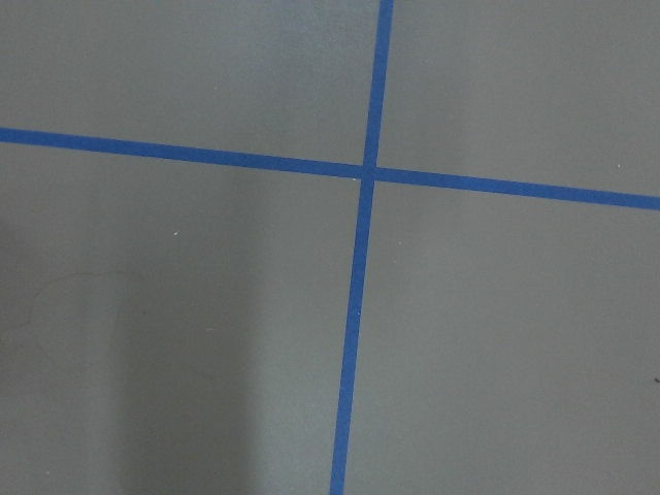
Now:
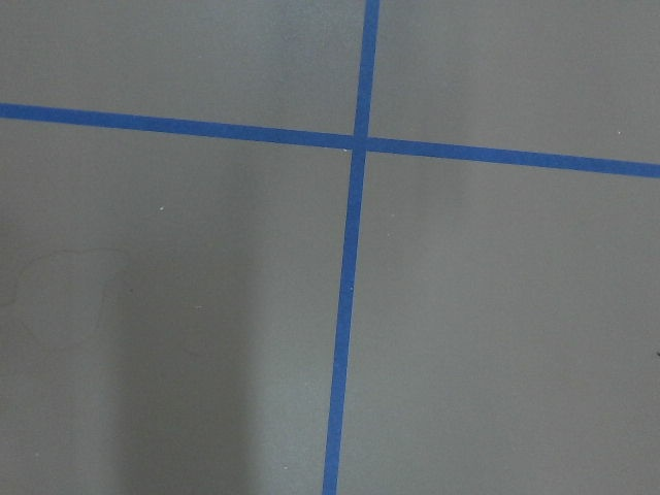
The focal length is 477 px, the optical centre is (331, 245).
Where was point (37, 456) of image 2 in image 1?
[48, 474]
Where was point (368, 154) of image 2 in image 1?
[377, 183]
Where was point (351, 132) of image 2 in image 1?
[360, 162]
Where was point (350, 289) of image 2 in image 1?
[357, 314]
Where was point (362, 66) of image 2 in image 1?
[372, 99]
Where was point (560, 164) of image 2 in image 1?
[562, 195]
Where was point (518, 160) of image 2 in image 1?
[521, 191]
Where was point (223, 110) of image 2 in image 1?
[236, 139]
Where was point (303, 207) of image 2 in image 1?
[313, 234]
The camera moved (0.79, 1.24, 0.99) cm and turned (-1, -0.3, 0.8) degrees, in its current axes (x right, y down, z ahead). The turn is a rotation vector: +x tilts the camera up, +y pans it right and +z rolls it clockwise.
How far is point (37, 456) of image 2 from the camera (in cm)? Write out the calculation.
In image 1: (48, 474)
Lens distortion: small
Corrected for the turn = (48, 474) rotated by (1, 0.3, -0.8) degrees = (57, 467)
Disparity in x = 57 - 37 = 20 px
Pixels from centre = 57 - 331 = -274 px
Depth = (focal length · move right - pixels from centre · move ahead) / disparity = (477 · 0.79 - (-274) · 0.99) / 20 = (376.83 - (-271.26)) / 20 = 648.09 / 20 = 32.4 cm
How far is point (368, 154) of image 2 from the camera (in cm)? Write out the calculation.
In image 1: (377, 183)
Lens distortion: small
Corrected for the turn = (377, 183) rotated by (1, 0.3, -0.8) degrees = (379, 174)
Disparity in y = 174 - 154 = 20 px
Pixels from centre = 174 - 245 = -71 px
Depth = (focal length · move down - pixels from centre · move ahead) / disparity = (477 · 1.24 - (-71) · 0.99) / 20 = (591.48 - (-70.29)) / 20 = 661.77 / 20 = 33.1 cm
